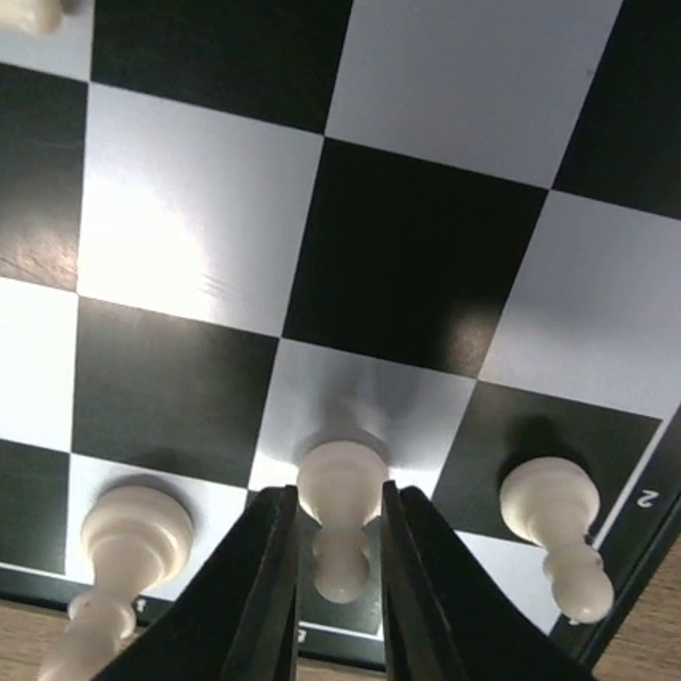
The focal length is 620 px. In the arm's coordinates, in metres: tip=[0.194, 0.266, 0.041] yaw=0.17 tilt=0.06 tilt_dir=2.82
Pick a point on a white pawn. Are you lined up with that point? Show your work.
White pawn: at (549, 498)
Going straight down, the gripper lands at: (339, 522)
Error right in the image ≈ 0.034 m
Error up in the image ≈ 0.000 m
Image right, in the arm's axes = (cos(yaw), sin(yaw)) = (cos(0.17), sin(0.17)) = (0.986, 0.169)
Image up, in the arm's axes = (-sin(yaw), cos(yaw)) = (-0.169, 0.986)
Move = error right × image right + error up × image up = 0.034 × (0.986, 0.169) + 0.000 × (-0.169, 0.986) = (0.034, 0.006) m
Goal = tip + move = (0.194, 0.266) + (0.034, 0.006) = (0.228, 0.272) m
Distance to move = √(0.034² + 0.006²) = 0.035 m
Lined up (within 0.02 m)? 0.035 ≥ 0.02, so no
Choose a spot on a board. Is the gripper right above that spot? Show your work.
Board: at (468, 195)
Going straight down, the gripper lands at: (339, 522)
Error right in the image ≈ 0.017 m
Error up in the image ≈ 0.049 m
Image right, in the arm's axes = (cos(yaw), sin(yaw)) = (cos(0.17), sin(0.17)) = (0.986, 0.169)
Image up, in the arm's axes = (-sin(yaw), cos(yaw)) = (-0.169, 0.986)
Move = error right × image right + error up × image up = 0.017 × (0.986, 0.169) + 0.049 × (-0.169, 0.986) = (0.008, 0.051) m
Goal = tip + move = (0.194, 0.266) + (0.008, 0.051) = (0.202, 0.317) m
Distance to move = √(0.008² + 0.051²) = 0.052 m
Lined up (within 0.02 m)? 0.052 ≥ 0.02, so no
